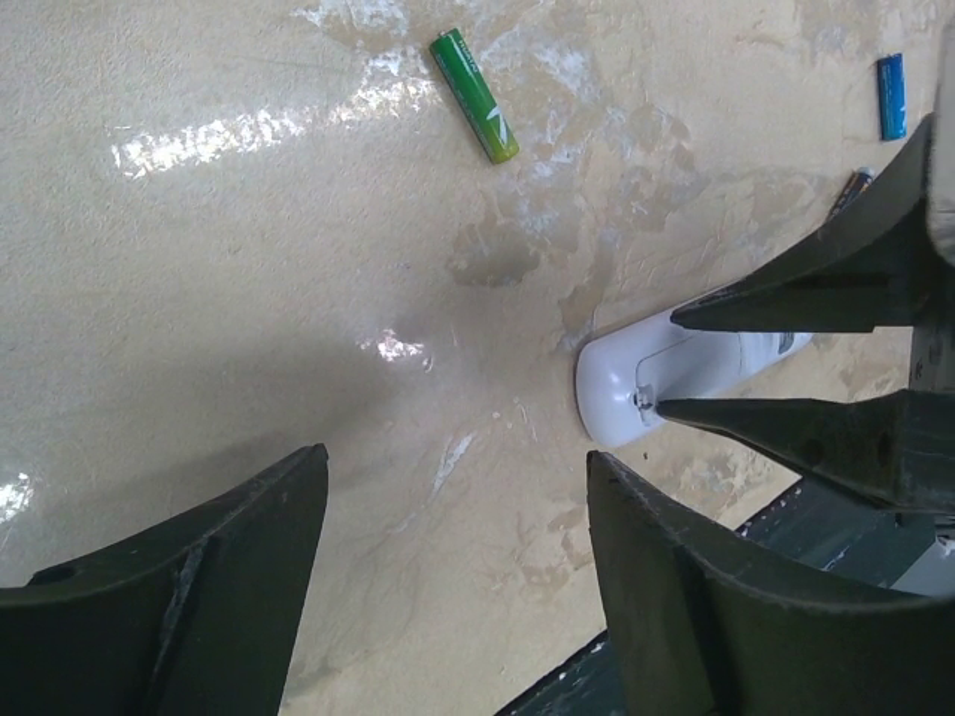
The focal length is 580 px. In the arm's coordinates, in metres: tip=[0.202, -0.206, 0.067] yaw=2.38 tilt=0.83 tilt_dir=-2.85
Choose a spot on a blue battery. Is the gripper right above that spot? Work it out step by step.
Blue battery: at (891, 97)
Where the gripper would land: (380, 412)
Offset right in the image ≈ 0.283 m
Offset up in the image ≈ 0.143 m
Image right, in the arm's axes = (cos(yaw), sin(yaw)) = (cos(2.38), sin(2.38)) = (-0.724, 0.690)
Image up, in the arm's axes = (-sin(yaw), cos(yaw)) = (-0.690, -0.724)
Move = offset right * image right + offset up * image up = 0.283 * (-0.724, 0.690) + 0.143 * (-0.690, -0.724) = (-0.304, 0.092) m
New position = tip + move = (0.202, -0.206) + (-0.304, 0.092) = (-0.102, -0.114) m
Length of the move = sqrt((-0.304)^2 + 0.092^2) = 0.318 m
Lined up (within 0.02 m)? 0.318 >= 0.02, so no
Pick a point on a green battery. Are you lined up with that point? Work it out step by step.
Green battery: at (475, 97)
Where the gripper would land: (380, 412)
Offset right in the image ≈ 0.029 m
Offset up in the image ≈ 0.103 m
Image right, in the arm's axes = (cos(yaw), sin(yaw)) = (cos(2.38), sin(2.38)) = (-0.724, 0.690)
Image up, in the arm's axes = (-sin(yaw), cos(yaw)) = (-0.690, -0.724)
Move = offset right * image right + offset up * image up = 0.029 * (-0.724, 0.690) + 0.103 * (-0.690, -0.724) = (-0.092, -0.055) m
New position = tip + move = (0.202, -0.206) + (-0.092, -0.055) = (0.110, -0.261) m
Length of the move = sqrt((-0.092)^2 + (-0.055)^2) = 0.107 m
Lined up (within 0.02 m)? 0.107 >= 0.02, so no
